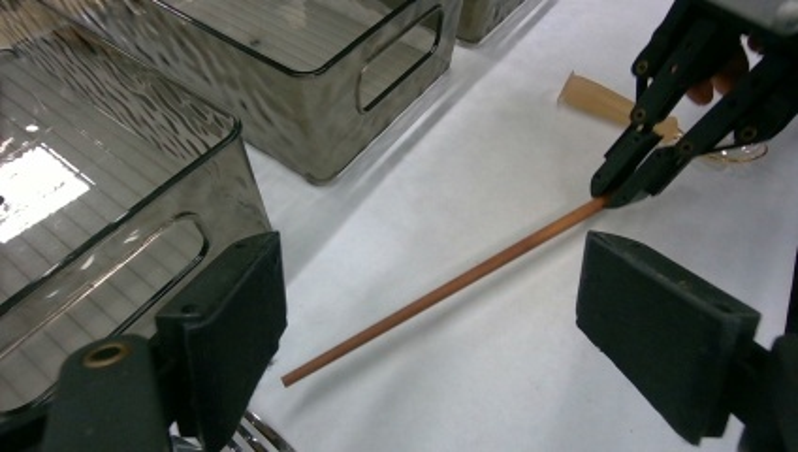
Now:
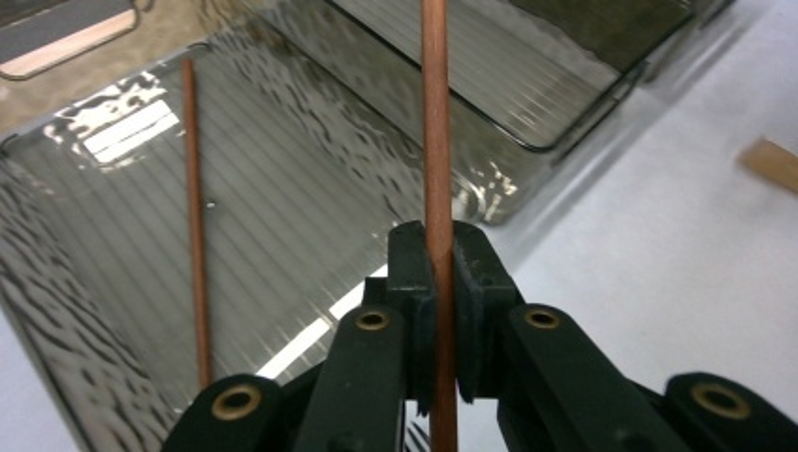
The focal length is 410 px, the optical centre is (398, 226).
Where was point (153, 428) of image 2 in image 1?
out of view
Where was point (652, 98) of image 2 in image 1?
[480, 57]
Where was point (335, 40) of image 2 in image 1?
[127, 17]
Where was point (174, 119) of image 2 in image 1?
out of view
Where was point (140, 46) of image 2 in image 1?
out of view
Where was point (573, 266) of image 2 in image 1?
[404, 210]
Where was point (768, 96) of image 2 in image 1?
[583, 46]
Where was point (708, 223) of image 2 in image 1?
[536, 154]
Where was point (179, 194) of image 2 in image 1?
out of view
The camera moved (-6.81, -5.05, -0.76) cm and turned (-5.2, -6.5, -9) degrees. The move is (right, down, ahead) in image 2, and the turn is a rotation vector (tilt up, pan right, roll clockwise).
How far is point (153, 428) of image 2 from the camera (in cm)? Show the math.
Same point in image 1: out of view, so can't triangulate
Depth ≈ 16.2 cm
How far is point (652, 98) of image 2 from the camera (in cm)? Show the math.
Same point in image 1: (480, 57)
Lens distortion: small
With the camera's turn undone = (480, 57) rotated by (5.2, 6.5, 9) degrees = (565, 25)
Disparity in x = 565 - 652 = -87 px
Pixels from centre = 565 - 398 = 167 px
Depth = (focal length · move right - pixels from centre · move ahead) / disparity = (410 · (-6.81) - 167 · (-0.76)) / (-87) = (-2792.1 - (-126.92)) / (-87) = -2665.18 / (-87) = 30.6 cm
